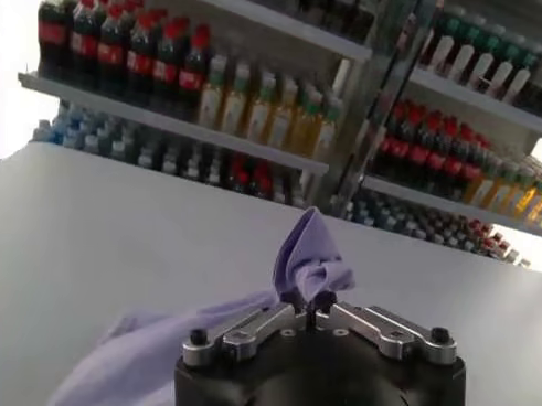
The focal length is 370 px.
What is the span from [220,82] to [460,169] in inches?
33.36

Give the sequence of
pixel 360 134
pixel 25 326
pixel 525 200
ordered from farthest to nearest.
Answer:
pixel 525 200, pixel 360 134, pixel 25 326

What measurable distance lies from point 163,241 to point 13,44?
1.50 meters

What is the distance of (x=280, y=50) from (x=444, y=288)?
1.04m

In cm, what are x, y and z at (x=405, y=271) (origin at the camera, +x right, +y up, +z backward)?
(21.4, -10.9, -56.7)

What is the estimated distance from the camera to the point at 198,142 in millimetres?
1300

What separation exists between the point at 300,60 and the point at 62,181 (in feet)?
3.47

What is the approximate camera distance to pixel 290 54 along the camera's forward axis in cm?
132.0

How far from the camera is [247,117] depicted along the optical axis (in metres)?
1.09

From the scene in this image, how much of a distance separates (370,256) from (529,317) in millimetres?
281

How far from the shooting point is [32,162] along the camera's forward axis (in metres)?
0.49

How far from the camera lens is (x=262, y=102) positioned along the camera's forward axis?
3.506ft

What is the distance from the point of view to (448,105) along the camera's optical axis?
4.815ft

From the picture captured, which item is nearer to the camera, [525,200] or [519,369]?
[519,369]

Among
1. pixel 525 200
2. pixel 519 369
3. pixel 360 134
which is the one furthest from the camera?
pixel 525 200

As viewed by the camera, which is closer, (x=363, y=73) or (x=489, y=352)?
(x=489, y=352)

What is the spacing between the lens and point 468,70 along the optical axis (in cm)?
112.9

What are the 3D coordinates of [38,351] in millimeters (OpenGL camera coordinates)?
(-175, -111, -276)

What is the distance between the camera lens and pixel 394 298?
0.49 meters

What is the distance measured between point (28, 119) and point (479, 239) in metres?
1.94

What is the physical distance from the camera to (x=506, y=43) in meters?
1.10

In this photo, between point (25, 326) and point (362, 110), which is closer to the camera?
point (25, 326)

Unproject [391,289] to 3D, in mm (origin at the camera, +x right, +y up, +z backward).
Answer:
(171, -123, -509)
